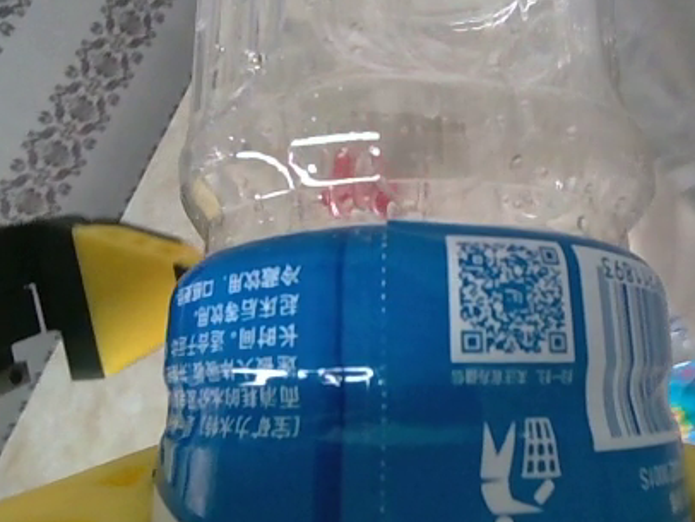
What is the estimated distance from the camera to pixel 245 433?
6.6cm

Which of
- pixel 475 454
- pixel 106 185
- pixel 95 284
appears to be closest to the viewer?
pixel 475 454

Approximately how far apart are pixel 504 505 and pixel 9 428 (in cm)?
83.4

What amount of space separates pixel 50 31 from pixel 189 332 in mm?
791

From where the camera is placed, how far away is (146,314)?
256 millimetres

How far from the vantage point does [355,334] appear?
0.064 metres

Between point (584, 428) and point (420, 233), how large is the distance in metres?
0.025

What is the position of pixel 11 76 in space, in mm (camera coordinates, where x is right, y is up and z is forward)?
(-352, 196, 739)

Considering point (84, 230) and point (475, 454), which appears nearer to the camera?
point (475, 454)

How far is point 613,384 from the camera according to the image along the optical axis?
0.217ft

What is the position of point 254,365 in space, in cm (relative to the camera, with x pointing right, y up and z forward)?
(-0.9, -1.0, 6.7)

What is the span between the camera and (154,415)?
0.621 m

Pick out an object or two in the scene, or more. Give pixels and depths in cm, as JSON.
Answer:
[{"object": "blue-labelled bottle", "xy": [392, 392], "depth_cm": 6.2}]

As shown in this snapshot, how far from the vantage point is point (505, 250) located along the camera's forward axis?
66 millimetres

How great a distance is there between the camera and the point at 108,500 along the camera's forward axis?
0.079m

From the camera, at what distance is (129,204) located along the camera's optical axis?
0.852 m

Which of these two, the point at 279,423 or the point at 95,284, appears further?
the point at 95,284

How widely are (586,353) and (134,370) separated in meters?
0.642
